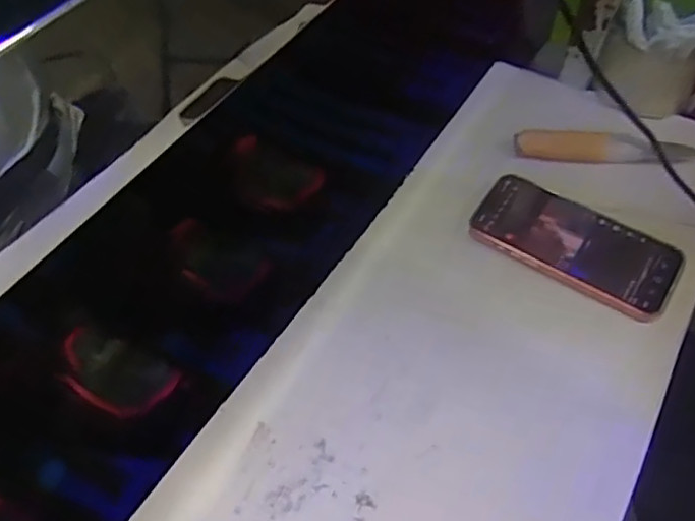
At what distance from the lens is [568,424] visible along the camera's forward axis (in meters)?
0.47

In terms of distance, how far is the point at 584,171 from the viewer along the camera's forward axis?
0.64 metres

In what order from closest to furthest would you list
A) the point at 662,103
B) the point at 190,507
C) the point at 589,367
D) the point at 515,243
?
the point at 190,507 < the point at 589,367 < the point at 515,243 < the point at 662,103

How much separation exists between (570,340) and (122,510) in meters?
0.37

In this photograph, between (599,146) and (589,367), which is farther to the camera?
(599,146)

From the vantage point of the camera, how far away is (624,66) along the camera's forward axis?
26.66 inches

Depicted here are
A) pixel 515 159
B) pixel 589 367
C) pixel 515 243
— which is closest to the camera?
pixel 589 367

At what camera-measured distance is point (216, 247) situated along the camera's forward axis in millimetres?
555

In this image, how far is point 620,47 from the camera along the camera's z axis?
2.198ft

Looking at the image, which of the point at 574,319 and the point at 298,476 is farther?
the point at 574,319

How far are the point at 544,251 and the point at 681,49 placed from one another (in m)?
0.28

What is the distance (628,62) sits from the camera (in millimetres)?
673

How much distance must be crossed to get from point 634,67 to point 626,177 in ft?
0.43

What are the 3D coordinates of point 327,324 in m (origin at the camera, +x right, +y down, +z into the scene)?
(-0.016, 0.050, 0.511)

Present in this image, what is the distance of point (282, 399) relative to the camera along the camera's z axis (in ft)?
1.55

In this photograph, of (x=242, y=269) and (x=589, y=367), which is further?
(x=242, y=269)

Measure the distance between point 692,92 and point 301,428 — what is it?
0.56 meters

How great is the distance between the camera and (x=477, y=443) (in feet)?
1.52

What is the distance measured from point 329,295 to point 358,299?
0.95 inches

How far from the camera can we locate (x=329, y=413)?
46.8 cm

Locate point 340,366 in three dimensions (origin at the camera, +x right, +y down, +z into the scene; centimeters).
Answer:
(-0.5, 8.0, 48.9)

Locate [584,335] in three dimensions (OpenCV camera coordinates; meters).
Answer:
(0.188, 0.059, 0.518)
